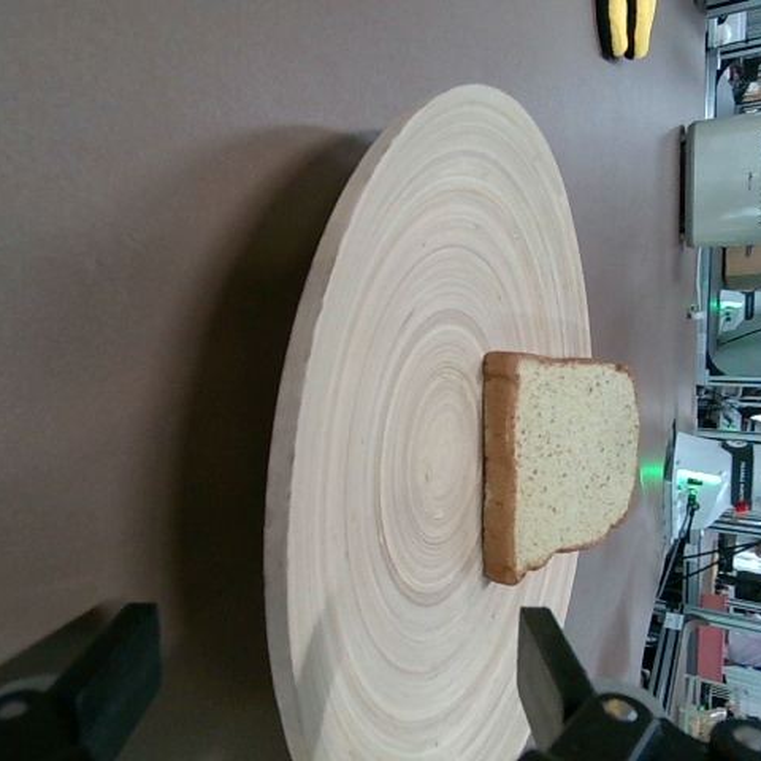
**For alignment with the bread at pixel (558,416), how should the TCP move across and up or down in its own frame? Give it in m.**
right by 0.105 meters / up by 0.033 meters

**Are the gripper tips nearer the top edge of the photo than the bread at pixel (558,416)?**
no

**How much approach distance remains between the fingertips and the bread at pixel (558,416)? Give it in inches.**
6.5 inches

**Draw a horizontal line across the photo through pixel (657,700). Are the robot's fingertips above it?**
yes

